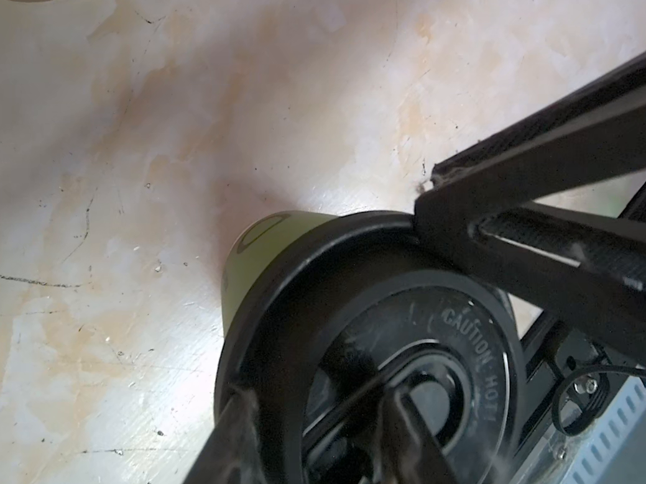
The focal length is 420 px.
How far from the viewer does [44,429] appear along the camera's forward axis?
193 millimetres

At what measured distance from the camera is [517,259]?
98 millimetres

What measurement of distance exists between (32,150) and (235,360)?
135 mm

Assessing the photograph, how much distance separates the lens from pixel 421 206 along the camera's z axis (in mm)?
108

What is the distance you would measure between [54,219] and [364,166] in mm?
148

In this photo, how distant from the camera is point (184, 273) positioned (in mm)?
201

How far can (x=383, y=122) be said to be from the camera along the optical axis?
223 mm

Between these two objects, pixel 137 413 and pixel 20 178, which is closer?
pixel 20 178

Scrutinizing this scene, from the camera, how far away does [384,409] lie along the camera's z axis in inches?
3.74

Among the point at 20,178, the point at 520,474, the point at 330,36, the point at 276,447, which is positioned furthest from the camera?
the point at 520,474

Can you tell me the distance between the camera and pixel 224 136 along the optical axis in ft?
0.639

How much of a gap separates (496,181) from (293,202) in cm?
13.3

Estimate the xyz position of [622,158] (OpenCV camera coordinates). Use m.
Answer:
(0.052, -0.014, 0.073)

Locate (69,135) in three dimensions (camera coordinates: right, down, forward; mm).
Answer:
(-108, -43, 172)

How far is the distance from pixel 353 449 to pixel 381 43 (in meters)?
0.184

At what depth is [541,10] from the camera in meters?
0.248

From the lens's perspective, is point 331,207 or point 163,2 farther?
point 331,207

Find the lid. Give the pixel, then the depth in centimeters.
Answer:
[441,342], 10.6 centimeters
